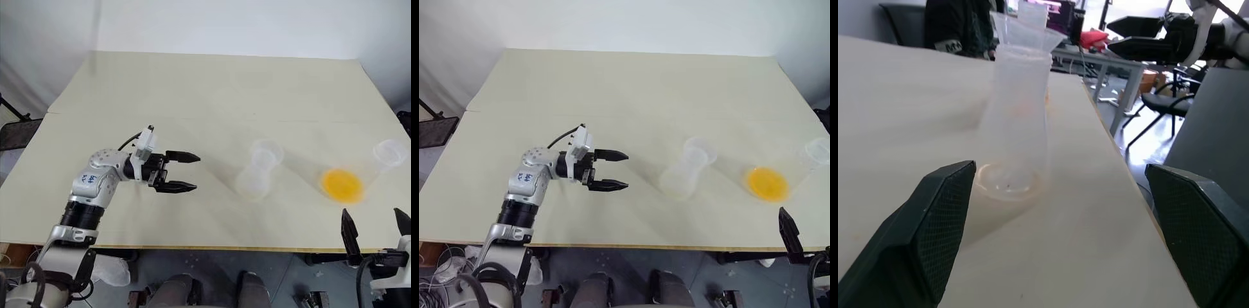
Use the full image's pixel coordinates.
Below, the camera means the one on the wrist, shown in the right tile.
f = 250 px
What is the distance between the surface at <1018, 50> and the surface at <1175, 212>, measured point to point?
A. 16.0 cm
B. 8.4 cm
A
Okay, the surface at <1022, 204> versus the surface at <1175, 212>: which one's closer to the camera?
A. the surface at <1175, 212>
B. the surface at <1022, 204>
A
Which sits in front relative to the camera, the surface at <1006, 228> or the surface at <935, 262>?
A. the surface at <1006, 228>
B. the surface at <935, 262>
B
The surface at <908, 207> is how far from the camera?
A. 15.3 cm
B. 23.6 cm
C. 6.4 cm
D. 9.9 cm
C
Estimate depth: the surface at <1018, 50>.
A. 19.2 cm
B. 9.5 cm
A
